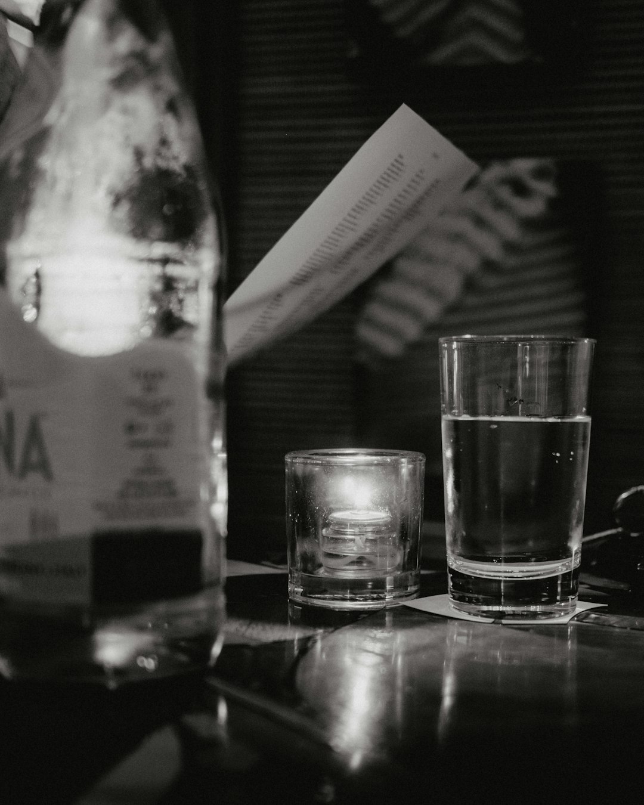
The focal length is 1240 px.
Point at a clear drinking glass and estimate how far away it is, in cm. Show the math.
Pixel: (513, 471)
Edge pixels: (513, 616), (516, 336)
Size in pixels = sqrt((516 - 513)^2 + (616 - 336)^2) = 280 px
Physical size ≈ 12.8 cm
Depth = focal length * physical size / size in pixels = 1240 * 12.8 / 280 = 56.7 cm
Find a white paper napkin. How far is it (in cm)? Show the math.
Pixel: (450, 611)
Edge pixels: (405, 604), (604, 604)
Size in pixels = 604 - 405 = 199 px
Physical size ≈ 9.4 cm
Depth = focal length * physical size / size in pixels = 1240 * 9.4 / 199 = 58.6 cm
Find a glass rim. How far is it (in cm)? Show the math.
Pixel: (515, 340)
Edge pixels: (438, 340), (595, 340)
Size in pixels = 595 - 438 = 157 px
Physical size ≈ 7.2 cm
Depth = focal length * physical size / size in pixels = 1240 * 7.2 / 157 = 56.9 cm
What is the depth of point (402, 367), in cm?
82.7
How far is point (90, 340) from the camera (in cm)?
47.7
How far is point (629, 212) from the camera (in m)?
0.799
